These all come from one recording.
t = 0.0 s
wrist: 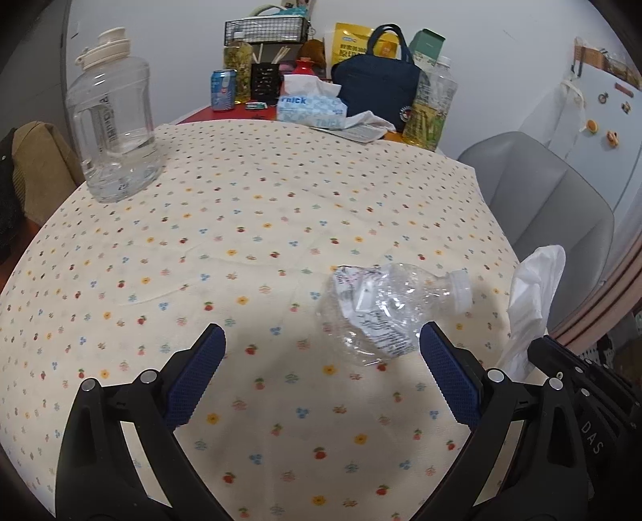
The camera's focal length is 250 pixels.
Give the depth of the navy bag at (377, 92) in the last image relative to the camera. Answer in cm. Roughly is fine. 47 cm
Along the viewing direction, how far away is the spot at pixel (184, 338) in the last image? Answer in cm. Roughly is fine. 14 cm
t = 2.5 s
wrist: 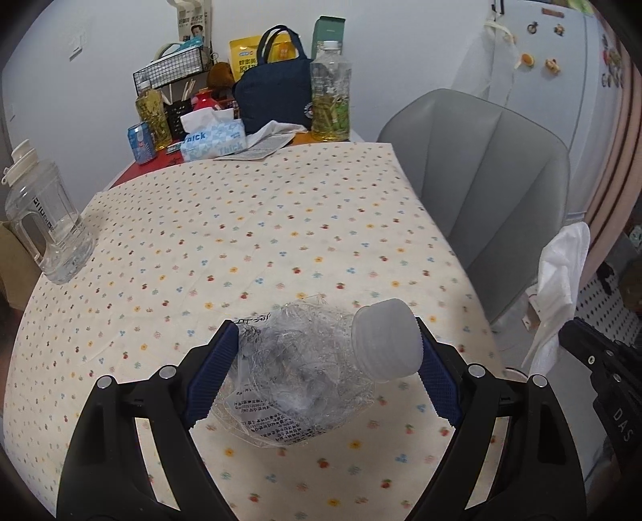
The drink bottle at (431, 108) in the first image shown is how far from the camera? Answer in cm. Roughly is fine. 42 cm
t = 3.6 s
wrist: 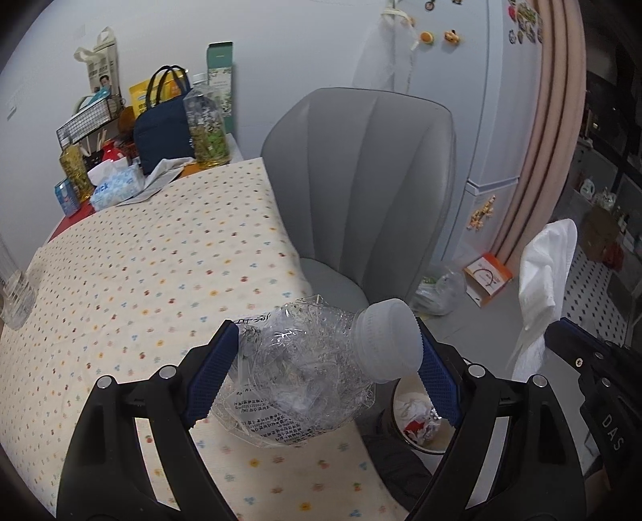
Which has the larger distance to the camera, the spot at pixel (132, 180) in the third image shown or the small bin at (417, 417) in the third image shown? the small bin at (417, 417) in the third image shown
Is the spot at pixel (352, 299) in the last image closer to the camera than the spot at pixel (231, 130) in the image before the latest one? no
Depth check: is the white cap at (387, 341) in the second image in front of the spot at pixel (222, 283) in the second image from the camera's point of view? yes
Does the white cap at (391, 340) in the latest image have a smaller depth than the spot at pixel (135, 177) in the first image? yes
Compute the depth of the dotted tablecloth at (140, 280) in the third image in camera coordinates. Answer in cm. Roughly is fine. 26 cm
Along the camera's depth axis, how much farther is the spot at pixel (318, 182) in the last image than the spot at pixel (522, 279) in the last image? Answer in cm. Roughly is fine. 49 cm
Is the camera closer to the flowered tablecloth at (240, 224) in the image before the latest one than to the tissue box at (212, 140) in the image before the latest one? yes
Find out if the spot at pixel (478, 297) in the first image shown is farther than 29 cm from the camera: no
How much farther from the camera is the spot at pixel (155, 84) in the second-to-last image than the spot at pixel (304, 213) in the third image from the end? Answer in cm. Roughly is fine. 26 cm
